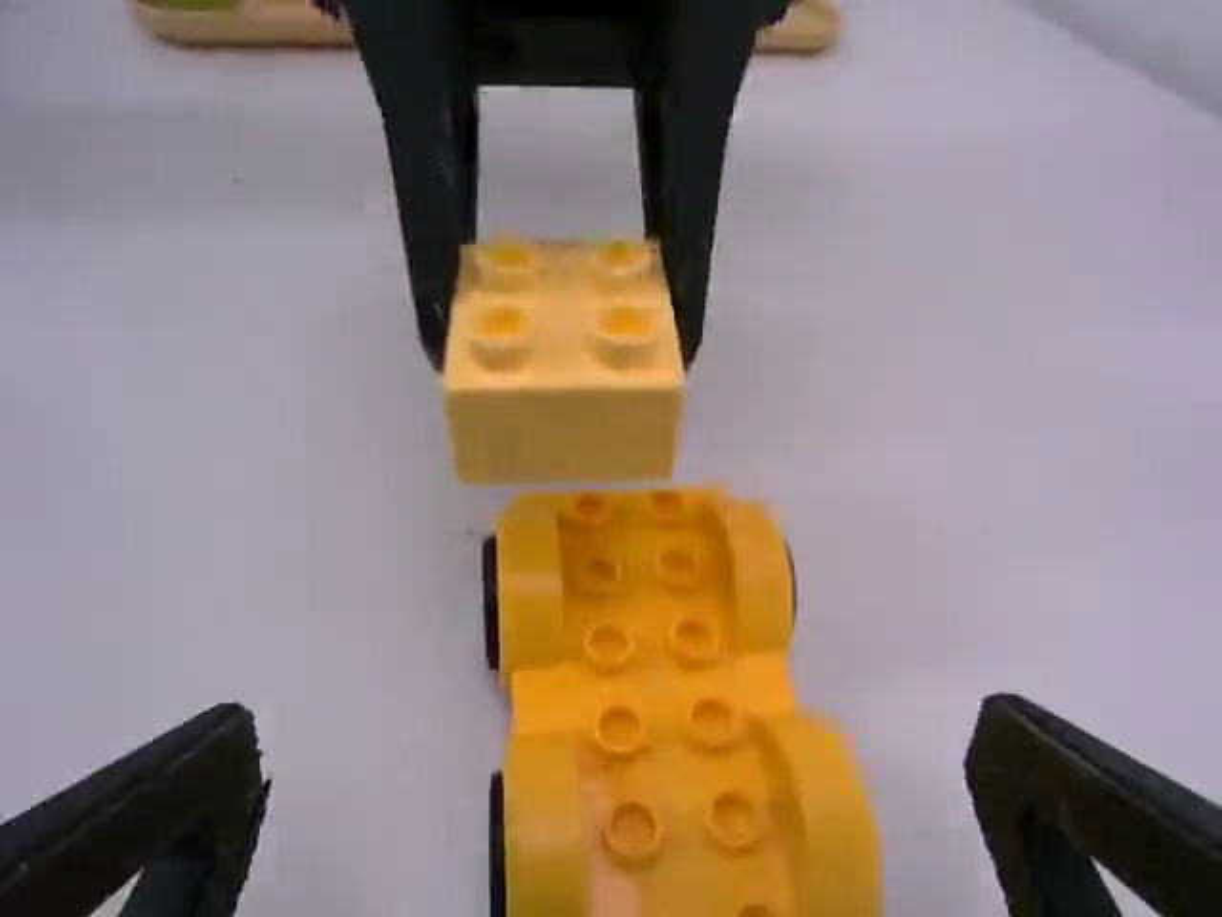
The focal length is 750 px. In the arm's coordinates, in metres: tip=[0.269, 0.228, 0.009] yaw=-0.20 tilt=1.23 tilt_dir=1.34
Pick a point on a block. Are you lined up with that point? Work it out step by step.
Block: at (562, 377)
Going straight down, the gripper lands at: (603, 818)
Offset right in the image ≈ -0.010 m
Offset up in the image ≈ 0.037 m
Image right, in the arm's axes = (cos(yaw), sin(yaw)) = (cos(-0.20), sin(-0.20)) = (0.980, -0.199)
Image up, in the arm's axes = (-sin(yaw), cos(yaw)) = (0.199, 0.980)
Move = offset right × image right + offset up × image up = -0.010 × (0.980, -0.199) + 0.037 × (0.199, 0.980) = (-0.002, 0.038) m
Goal = tip + move = (0.269, 0.228) + (-0.002, 0.038) = (0.267, 0.266) m
Distance to move = √((-0.002)² + 0.038²) = 0.038 m
Lined up (within 0.02 m)? 0.038 ≥ 0.02, so no
